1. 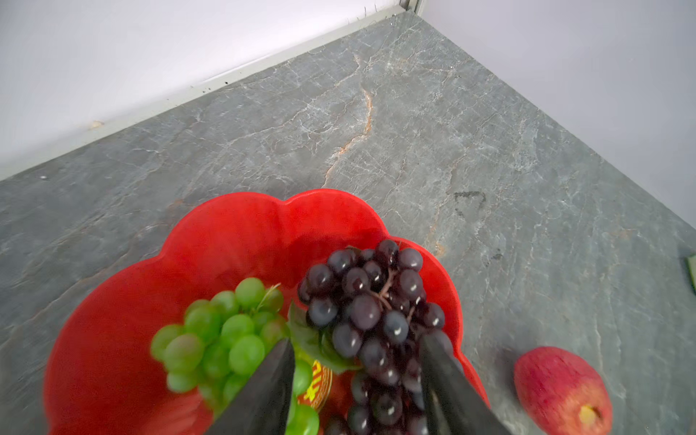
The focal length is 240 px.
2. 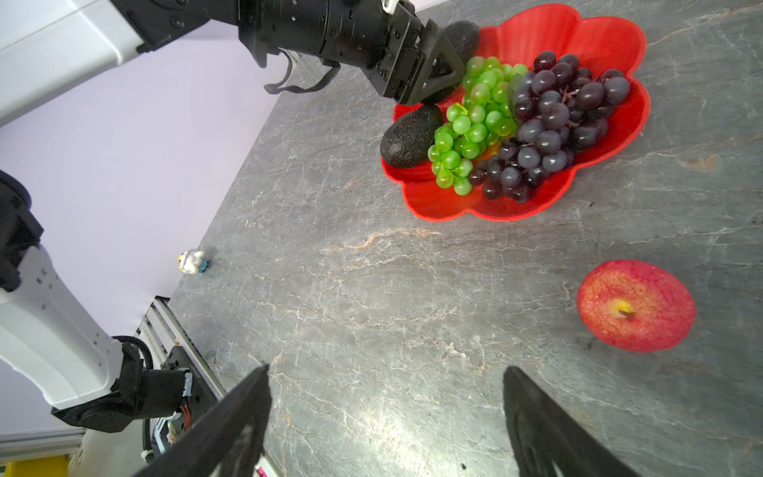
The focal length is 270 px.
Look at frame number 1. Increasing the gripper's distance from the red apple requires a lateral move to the left.
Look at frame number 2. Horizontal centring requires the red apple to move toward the left.
